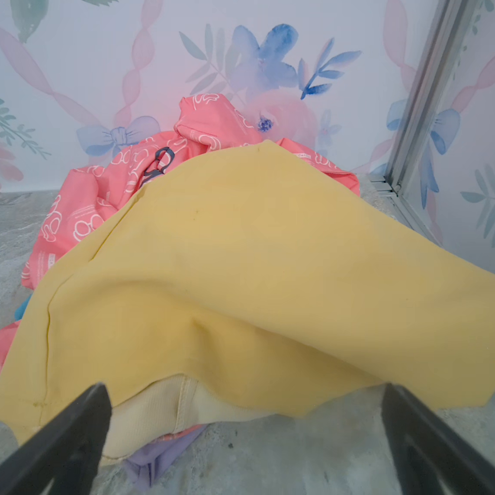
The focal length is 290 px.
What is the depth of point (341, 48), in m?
0.440
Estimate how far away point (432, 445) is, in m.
0.076
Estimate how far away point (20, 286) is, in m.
0.369
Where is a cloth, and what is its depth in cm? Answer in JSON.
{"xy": [249, 283], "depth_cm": 21.7}
